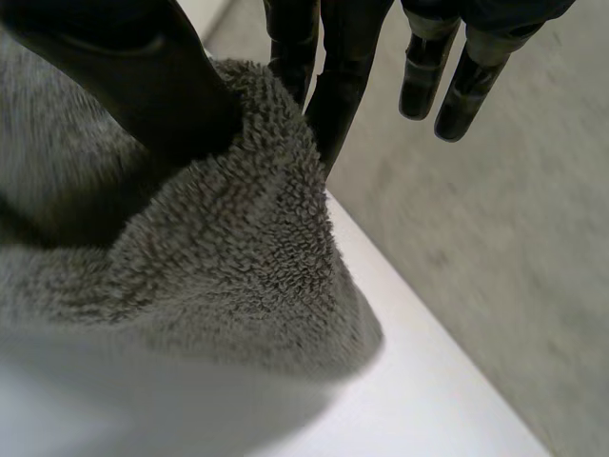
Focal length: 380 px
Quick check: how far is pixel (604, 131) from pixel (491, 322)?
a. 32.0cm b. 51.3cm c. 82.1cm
a
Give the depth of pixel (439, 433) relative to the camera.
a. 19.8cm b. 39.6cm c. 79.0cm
b
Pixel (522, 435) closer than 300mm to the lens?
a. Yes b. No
b
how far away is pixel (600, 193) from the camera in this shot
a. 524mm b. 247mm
a
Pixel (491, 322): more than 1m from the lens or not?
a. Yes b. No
b
